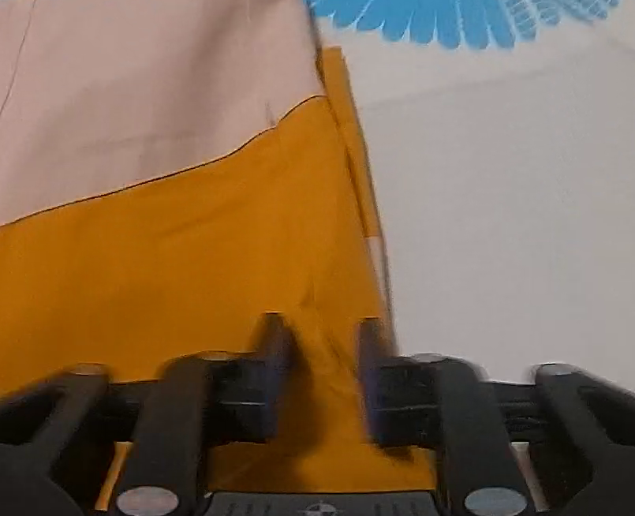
Tell me the distance between the camera and point 413,12. Reply in plain English. Answer: I'd estimate 0.290 meters.
between point 149,476 and point 618,329 which is further from camera
Reply in plain English. Answer: The more distant is point 618,329.
I want the one farther from the camera, point 160,465 or point 322,314. Reply in plain English. Answer: My answer is point 322,314.
So how far away from us is point 385,425 in this picture? Reply in plain English. Answer: About 0.093 meters from the camera.
What depth does the camera see point 244,263 at? Reply in plain English. Answer: Somewhere near 0.154 meters.
